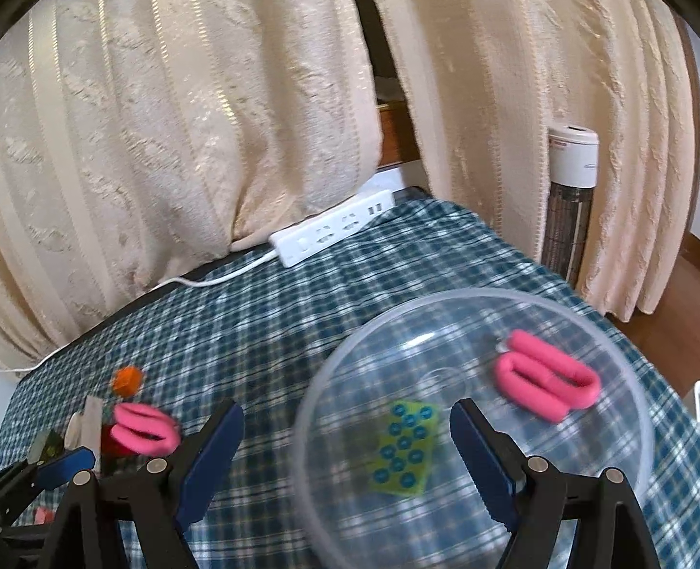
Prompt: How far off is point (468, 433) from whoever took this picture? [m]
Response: Point (468, 433) sits about 0.09 m away.

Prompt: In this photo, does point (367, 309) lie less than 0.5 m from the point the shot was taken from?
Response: Yes.

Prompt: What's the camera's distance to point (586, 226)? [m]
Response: Around 0.45 m.

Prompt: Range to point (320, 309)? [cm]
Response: Somewhere near 31 cm.

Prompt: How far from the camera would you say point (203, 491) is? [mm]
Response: 63 mm.

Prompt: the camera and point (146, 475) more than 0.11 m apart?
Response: No.

